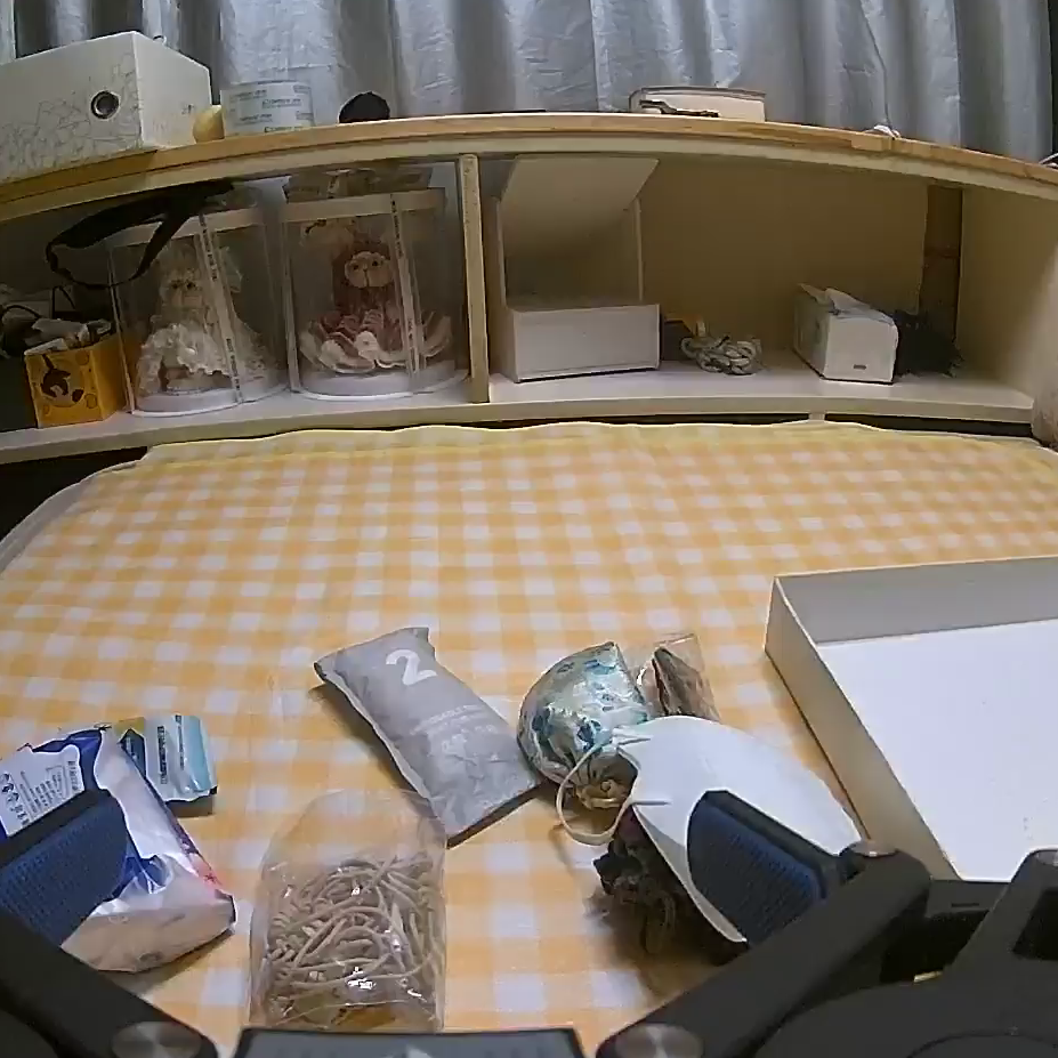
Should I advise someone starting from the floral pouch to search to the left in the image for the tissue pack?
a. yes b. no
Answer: a
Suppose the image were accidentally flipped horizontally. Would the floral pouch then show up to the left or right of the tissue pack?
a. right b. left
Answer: b
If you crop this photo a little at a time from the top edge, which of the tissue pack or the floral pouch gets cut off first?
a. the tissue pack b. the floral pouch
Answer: b
